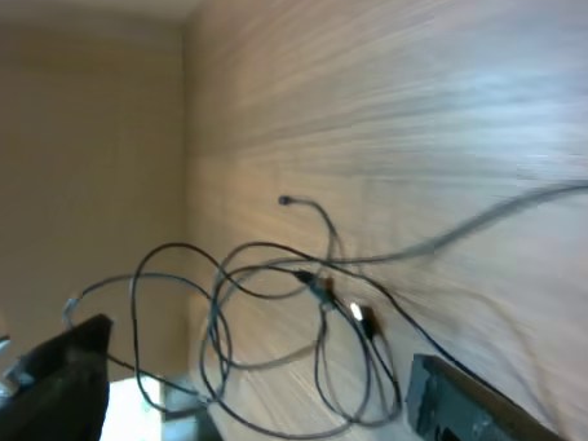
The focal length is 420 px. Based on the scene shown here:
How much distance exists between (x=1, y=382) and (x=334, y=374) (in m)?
0.286

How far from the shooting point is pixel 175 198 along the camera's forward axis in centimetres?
90.0

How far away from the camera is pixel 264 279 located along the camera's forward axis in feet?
1.840

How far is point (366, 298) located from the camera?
370mm

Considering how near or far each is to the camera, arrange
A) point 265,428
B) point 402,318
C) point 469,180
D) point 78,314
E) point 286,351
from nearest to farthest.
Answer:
point 469,180, point 402,318, point 286,351, point 265,428, point 78,314

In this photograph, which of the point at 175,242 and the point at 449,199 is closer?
the point at 449,199

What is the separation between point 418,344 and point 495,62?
19.8cm

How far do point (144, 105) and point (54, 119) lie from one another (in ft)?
0.561

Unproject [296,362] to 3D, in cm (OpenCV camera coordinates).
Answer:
(0.2, 16.7, 49.2)

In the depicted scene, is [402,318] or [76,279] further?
[76,279]

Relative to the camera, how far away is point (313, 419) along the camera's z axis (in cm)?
46.6

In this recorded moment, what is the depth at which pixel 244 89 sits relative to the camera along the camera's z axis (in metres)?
0.579

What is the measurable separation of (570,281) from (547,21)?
0.439 ft

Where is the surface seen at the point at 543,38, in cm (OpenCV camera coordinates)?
(12.9, -9.5, 22.5)

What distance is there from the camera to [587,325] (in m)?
0.216

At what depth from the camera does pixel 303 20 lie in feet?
1.419

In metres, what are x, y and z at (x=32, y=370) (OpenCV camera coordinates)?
(-0.182, 0.105, 0.278)

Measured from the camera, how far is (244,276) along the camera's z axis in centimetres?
62.4

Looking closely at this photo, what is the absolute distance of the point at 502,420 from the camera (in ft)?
0.217

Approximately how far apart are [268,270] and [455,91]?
1.111ft

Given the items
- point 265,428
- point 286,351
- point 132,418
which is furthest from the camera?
point 132,418

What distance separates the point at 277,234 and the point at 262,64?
0.705ft

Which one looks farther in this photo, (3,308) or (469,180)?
(3,308)
